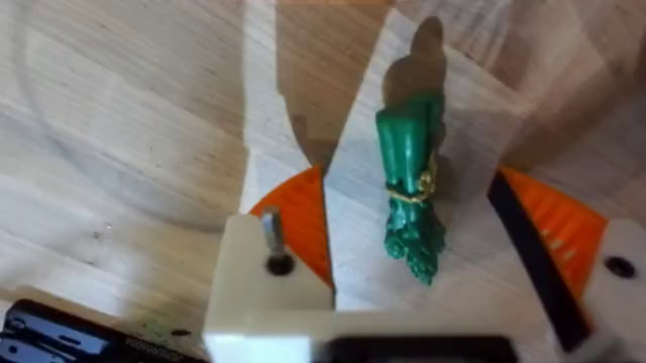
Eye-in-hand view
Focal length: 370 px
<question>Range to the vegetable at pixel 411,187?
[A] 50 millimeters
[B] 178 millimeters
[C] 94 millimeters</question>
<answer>[B]</answer>
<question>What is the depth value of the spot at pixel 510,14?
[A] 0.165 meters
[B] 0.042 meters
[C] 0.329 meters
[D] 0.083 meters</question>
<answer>[A]</answer>
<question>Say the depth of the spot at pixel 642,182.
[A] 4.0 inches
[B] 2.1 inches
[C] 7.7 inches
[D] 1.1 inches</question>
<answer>[C]</answer>
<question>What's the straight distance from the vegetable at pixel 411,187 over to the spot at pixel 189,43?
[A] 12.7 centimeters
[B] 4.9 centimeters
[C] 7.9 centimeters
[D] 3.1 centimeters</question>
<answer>[A]</answer>
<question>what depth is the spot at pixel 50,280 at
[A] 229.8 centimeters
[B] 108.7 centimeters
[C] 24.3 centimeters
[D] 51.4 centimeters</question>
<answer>[C]</answer>
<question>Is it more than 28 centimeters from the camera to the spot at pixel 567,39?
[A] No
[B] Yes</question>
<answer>[A]</answer>
